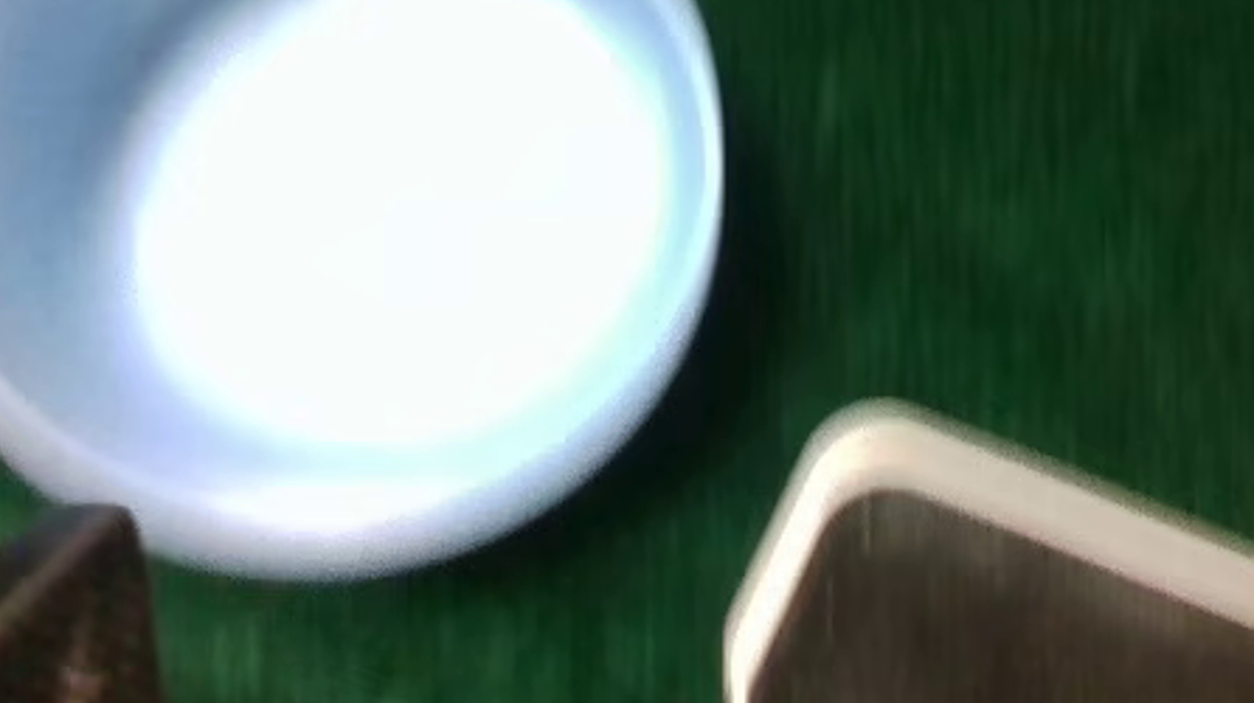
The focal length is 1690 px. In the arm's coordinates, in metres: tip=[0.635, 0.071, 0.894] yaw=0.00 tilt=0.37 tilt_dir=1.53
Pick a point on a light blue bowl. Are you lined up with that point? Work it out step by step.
Light blue bowl: at (305, 215)
Where the gripper would land: (748, 330)
Offset right in the image ≈ -0.077 m
Offset up in the image ≈ 0.022 m
Image right, in the arm's axes = (cos(yaw), sin(yaw)) = (cos(0.00), sin(0.00)) = (1.000, 0.000)
Image up, in the arm's axes = (-sin(yaw), cos(yaw)) = (0.000, 1.000)
Move = offset right × image right + offset up × image up = -0.077 × (1.000, 0.000) + 0.022 × (0.000, 1.000) = (-0.077, 0.022) m
New position = tip + move = (0.635, 0.071) + (-0.077, 0.022) = (0.558, 0.093) m
Distance to move = √((-0.077)² + 0.022²) = 0.080 m
Lined up (within 0.02 m)? 0.080 ≥ 0.02, so no
